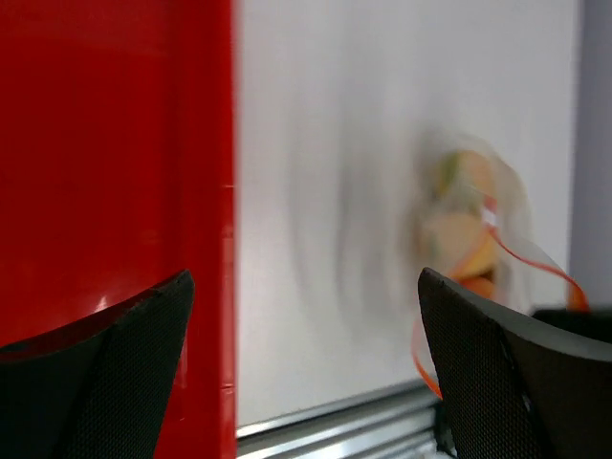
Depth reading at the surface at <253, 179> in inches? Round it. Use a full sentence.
From the viewpoint of this photo, the surface at <253, 179> is 14 inches away.

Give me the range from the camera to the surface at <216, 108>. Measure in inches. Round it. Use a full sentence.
Seen from the camera, the surface at <216, 108> lies at a depth of 10 inches.

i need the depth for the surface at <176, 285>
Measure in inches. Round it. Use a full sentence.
The z-distance from the camera to the surface at <176, 285> is 5 inches.

